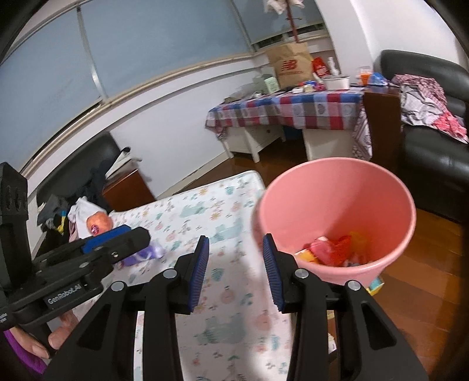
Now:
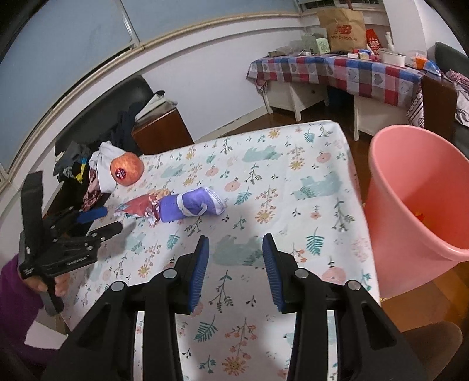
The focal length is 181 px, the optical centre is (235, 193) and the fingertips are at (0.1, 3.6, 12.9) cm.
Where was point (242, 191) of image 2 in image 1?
[176, 240]
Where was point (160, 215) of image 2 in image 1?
[124, 261]
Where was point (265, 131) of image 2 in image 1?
[198, 189]
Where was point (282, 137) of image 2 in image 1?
[209, 193]
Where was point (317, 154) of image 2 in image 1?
[232, 205]
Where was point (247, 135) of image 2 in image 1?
[185, 194]
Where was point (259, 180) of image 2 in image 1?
[188, 231]
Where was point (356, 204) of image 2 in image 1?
[250, 242]
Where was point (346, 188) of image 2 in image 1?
[245, 230]
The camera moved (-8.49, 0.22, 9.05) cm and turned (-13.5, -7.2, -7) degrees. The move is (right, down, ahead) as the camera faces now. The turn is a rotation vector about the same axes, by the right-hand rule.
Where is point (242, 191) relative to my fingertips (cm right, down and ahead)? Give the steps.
In image 1: (176, 240)
Lens distortion: too large to triangulate
Estimated depth ≈ 25.5 cm
Right of the camera = (x - centre x) · depth / focal length = (242 - 235) · 25.5 / 181 = 1.0 cm
Down from the camera = (y - centre y) · depth / focal length = (191 - 193) · 25.5 / 181 = -0.3 cm
From the fingertips = (right, down, depth) - fingertips = (1.0, -0.3, 25.5) - (0.1, 3.6, 12.9) = (0.9, -3.9, 12.6) cm
If I closed now, would that point be between the fingertips? no
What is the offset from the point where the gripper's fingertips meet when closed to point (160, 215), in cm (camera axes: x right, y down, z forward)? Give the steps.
In image 1: (124, 261)
Lens distortion: too large to triangulate
Estimated depth ≈ 25.6 cm
Right of the camera ≈ -11.3 cm
Down from the camera ≈ 3.3 cm
From the fingertips = (right, down, depth) - fingertips = (-11.3, 3.3, 25.6) - (0.1, 3.6, 12.9) = (-11.4, -0.3, 12.7) cm
If I closed now, would that point be between the fingertips? no
